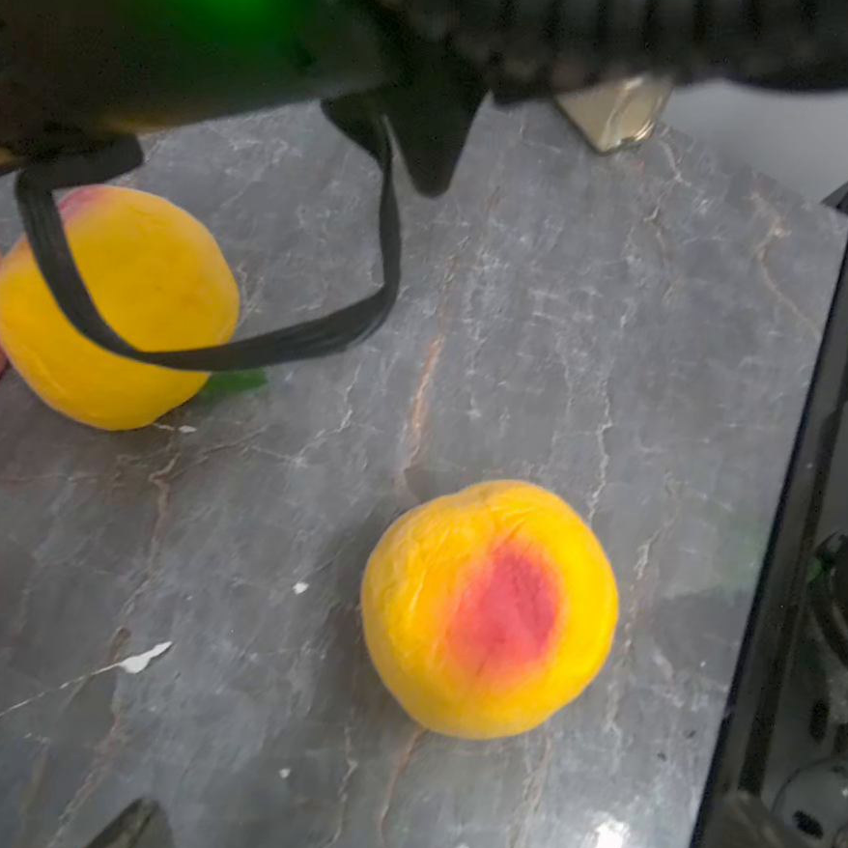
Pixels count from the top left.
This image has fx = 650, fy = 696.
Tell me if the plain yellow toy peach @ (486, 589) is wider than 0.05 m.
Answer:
Yes
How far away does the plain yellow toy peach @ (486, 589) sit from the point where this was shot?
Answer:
0.173 m
